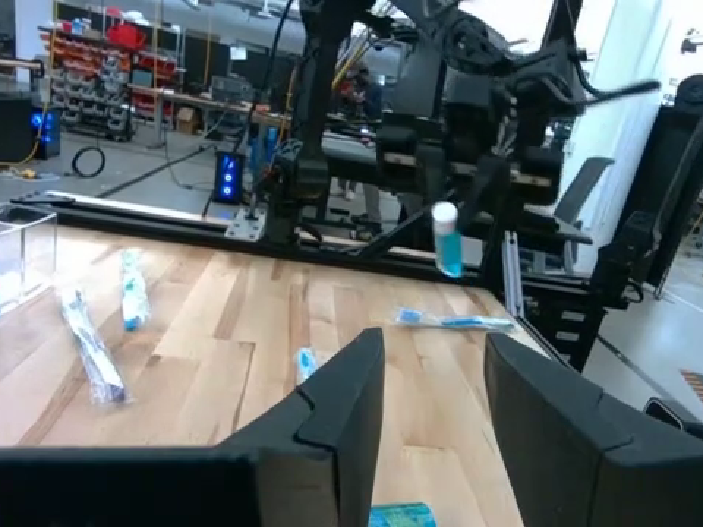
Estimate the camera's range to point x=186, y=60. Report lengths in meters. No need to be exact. 3.8 m
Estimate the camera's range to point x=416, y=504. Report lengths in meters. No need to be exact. 0.3 m
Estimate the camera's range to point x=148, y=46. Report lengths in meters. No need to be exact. 3.7 m
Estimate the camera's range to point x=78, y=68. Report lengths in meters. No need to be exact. 3.7 m
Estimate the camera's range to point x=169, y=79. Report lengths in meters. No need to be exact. 3.8 m
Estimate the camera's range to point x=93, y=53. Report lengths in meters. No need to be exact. 3.7 m
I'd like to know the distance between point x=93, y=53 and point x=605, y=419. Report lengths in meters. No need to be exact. 4.5 m
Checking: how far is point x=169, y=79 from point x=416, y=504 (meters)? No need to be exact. 4.2 m
